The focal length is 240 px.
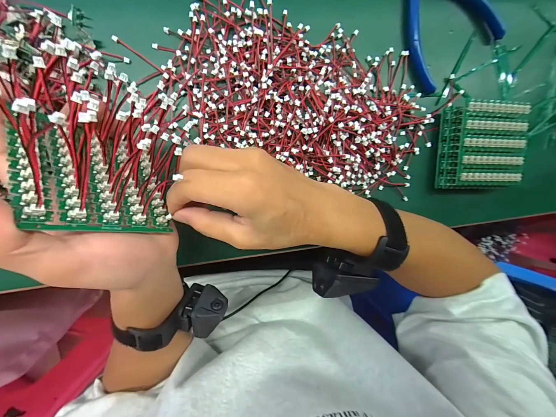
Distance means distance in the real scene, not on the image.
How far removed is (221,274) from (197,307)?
0.203 m

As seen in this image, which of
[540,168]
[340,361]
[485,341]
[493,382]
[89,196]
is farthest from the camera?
[540,168]

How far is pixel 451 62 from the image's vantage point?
273 mm

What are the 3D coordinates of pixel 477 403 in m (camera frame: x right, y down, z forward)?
(0.156, 0.152, 0.188)

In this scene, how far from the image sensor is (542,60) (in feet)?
0.933

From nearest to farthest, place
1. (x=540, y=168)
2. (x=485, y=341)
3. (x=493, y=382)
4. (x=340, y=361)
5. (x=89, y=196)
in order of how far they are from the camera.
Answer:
(x=89, y=196)
(x=493, y=382)
(x=485, y=341)
(x=340, y=361)
(x=540, y=168)

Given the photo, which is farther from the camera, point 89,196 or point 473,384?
point 473,384

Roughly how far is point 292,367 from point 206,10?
14.98 inches

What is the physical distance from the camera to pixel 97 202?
5.99 inches

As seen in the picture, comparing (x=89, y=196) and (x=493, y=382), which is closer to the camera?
(x=89, y=196)

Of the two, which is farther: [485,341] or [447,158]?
[447,158]

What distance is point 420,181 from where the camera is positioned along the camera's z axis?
272 millimetres

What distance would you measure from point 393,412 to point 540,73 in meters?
0.406

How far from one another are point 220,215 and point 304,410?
18.8 cm

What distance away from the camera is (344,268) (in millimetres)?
228

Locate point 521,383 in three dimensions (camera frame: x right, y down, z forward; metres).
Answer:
(0.193, 0.139, 0.192)

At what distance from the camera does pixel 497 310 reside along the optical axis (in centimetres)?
22.9

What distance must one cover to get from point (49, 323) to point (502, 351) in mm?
826

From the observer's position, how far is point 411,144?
273 mm

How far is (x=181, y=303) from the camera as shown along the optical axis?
0.233 metres

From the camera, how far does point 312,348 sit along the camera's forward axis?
0.303 meters

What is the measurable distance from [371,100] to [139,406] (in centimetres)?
38.0

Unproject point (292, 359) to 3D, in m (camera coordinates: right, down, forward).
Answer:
(0.017, 0.180, 0.288)
